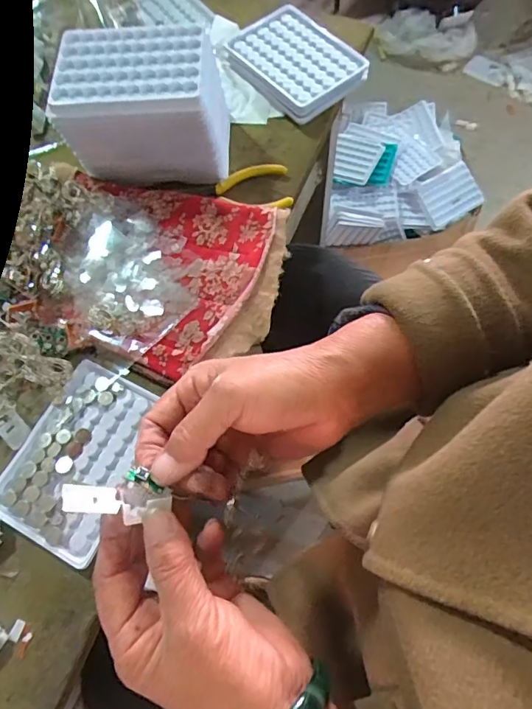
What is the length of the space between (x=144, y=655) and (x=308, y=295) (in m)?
0.334

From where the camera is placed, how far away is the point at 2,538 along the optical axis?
340 mm

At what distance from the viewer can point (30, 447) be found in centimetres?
35.9

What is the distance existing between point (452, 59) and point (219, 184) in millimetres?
1416

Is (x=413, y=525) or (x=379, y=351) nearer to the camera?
(x=413, y=525)

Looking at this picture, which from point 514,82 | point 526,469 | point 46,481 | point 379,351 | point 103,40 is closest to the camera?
point 526,469

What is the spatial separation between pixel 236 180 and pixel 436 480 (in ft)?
1.123

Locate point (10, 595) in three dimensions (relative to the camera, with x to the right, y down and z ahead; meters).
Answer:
(-0.178, 0.168, 0.327)

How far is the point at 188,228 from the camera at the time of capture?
417 millimetres

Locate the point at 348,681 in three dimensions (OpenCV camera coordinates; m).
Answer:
(0.067, 0.266, 0.381)

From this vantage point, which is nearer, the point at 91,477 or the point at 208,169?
the point at 91,477

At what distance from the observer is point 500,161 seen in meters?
1.357

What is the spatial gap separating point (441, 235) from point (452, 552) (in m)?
0.821

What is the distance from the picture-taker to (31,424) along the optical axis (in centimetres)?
36.8

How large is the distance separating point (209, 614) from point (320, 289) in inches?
12.79

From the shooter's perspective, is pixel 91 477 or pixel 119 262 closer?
pixel 91 477

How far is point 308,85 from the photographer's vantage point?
460mm

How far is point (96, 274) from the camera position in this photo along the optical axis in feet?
1.310

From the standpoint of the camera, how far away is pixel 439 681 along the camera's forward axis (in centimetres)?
17.9

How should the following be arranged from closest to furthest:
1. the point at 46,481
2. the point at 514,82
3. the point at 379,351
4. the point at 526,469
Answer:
the point at 526,469, the point at 379,351, the point at 46,481, the point at 514,82

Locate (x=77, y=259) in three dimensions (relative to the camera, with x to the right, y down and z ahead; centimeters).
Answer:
(-16.2, -8.1, 40.2)

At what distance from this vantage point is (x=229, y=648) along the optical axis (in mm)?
213

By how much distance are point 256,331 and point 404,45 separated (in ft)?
4.898
